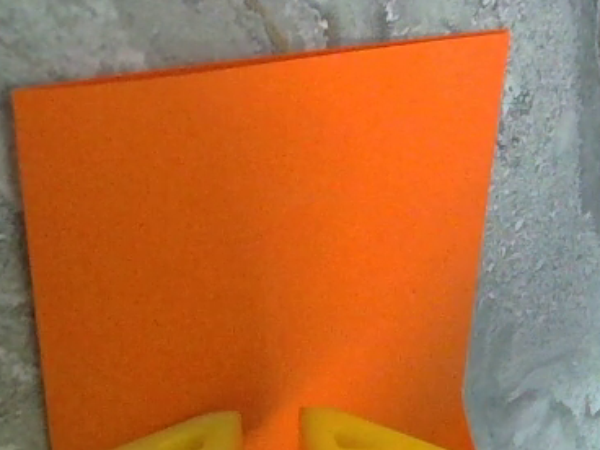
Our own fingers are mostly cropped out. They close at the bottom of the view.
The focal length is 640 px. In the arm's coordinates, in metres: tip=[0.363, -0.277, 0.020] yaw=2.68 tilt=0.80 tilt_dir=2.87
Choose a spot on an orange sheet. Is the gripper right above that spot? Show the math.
Orange sheet: at (255, 230)
Where the gripper would land: (249, 432)
Error right in the image: about 0.001 m
Error up in the image: about 0.032 m
Image right, in the arm's axes = (cos(yaw), sin(yaw)) = (cos(2.68), sin(2.68)) = (-0.895, 0.445)
Image up, in the arm's axes = (-sin(yaw), cos(yaw)) = (-0.445, -0.895)
Move = error right * image right + error up * image up = 0.001 * (-0.895, 0.445) + 0.032 * (-0.445, -0.895) = (-0.015, -0.028) m
New position = tip + move = (0.363, -0.277) + (-0.015, -0.028) = (0.348, -0.305) m
Length of the move = sqrt((-0.015)^2 + (-0.028)^2) = 0.032 m
Lined up (within 0.02 m)? 0.032 >= 0.02, so no
